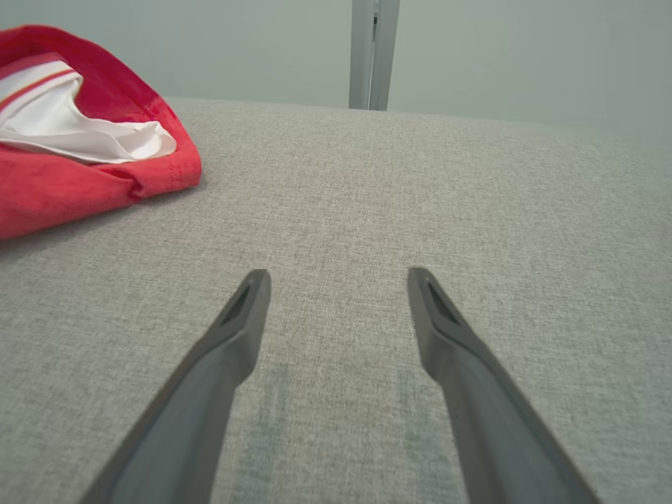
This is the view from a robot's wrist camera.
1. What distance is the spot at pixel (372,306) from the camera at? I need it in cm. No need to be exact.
15
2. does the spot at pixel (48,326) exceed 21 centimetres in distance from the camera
No.
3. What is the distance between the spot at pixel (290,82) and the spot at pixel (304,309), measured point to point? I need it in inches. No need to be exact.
23
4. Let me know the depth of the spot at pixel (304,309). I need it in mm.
153
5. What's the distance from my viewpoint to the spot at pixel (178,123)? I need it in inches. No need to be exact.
9
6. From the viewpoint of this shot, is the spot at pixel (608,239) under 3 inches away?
No.
